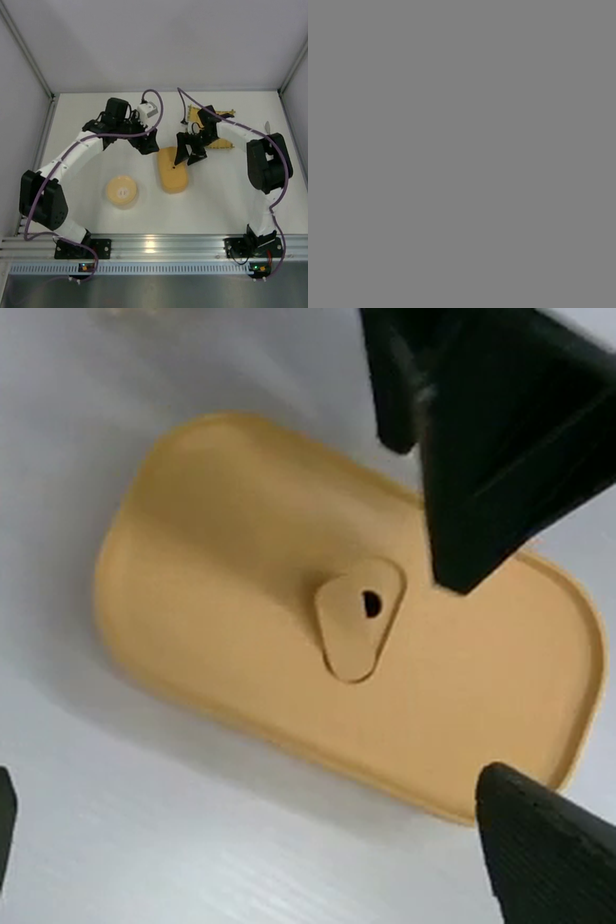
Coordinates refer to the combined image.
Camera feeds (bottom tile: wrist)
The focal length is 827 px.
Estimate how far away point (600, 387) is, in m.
0.19
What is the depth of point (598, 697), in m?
0.31
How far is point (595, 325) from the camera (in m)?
0.37
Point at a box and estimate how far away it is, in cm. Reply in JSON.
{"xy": [349, 625], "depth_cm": 29.0}
